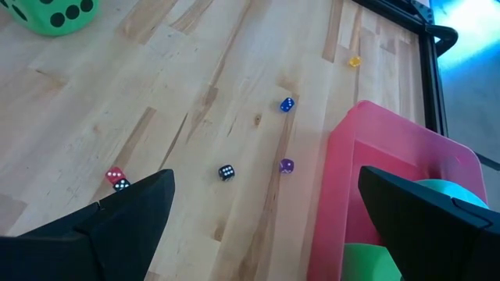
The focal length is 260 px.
After turning the image a quarter turn clockwise, would the black die @ (226, 171) sit above or below the teal die @ (55, 18)?

Below

Suppose someone nudged the teal die @ (55, 18) closer to the gripper. In the camera's view, would it shift right or left?

Right

Moving your eyes downward from the top of the picture, which do you hit first: the teal die @ (55, 18) or the purple die @ (287, 165)?

The teal die

